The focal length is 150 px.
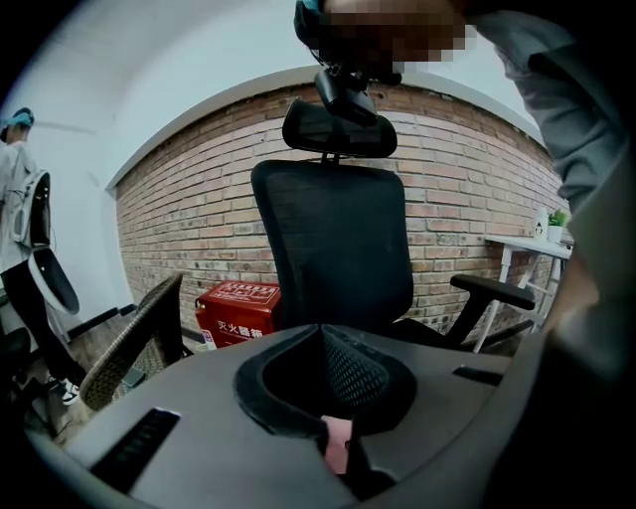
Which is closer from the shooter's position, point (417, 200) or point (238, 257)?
point (417, 200)

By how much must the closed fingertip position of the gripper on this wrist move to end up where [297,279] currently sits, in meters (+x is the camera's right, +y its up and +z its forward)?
(-0.062, -0.023, 0.289)

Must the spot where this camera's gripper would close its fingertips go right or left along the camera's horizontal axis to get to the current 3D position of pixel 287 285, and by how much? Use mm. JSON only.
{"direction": "left", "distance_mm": 88}

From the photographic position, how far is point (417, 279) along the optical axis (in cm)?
62.2

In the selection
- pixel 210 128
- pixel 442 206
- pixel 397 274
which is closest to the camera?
pixel 397 274

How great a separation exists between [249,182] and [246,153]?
0.541 ft

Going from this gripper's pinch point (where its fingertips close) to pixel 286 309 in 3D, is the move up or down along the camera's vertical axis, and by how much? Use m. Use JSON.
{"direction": "down", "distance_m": 0.103}

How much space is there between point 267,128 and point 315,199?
0.550m

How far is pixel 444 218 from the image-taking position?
0.557 meters

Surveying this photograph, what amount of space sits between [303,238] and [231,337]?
1.913 ft

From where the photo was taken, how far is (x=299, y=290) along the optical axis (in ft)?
1.298

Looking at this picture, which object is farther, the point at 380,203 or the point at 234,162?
the point at 234,162

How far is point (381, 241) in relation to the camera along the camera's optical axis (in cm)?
47.5

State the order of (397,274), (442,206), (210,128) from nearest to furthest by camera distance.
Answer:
1. (397,274)
2. (442,206)
3. (210,128)

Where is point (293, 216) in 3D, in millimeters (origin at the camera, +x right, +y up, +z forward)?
(-68, 102, 416)

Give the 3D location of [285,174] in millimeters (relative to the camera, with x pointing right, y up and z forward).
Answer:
(-96, 234, 416)

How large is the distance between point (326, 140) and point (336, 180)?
5.12 inches

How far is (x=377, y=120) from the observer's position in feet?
1.231

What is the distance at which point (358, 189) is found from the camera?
47.4 centimetres

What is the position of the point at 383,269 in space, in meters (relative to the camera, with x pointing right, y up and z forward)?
(0.215, -0.060, 0.464)

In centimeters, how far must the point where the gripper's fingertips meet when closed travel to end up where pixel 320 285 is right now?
30.6

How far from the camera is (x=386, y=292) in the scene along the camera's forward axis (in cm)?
46.0

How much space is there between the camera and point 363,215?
1.537ft

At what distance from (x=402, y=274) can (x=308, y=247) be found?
0.344 metres

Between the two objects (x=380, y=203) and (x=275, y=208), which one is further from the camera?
(x=380, y=203)

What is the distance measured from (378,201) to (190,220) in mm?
1050

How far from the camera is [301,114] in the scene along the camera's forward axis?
12.61 inches
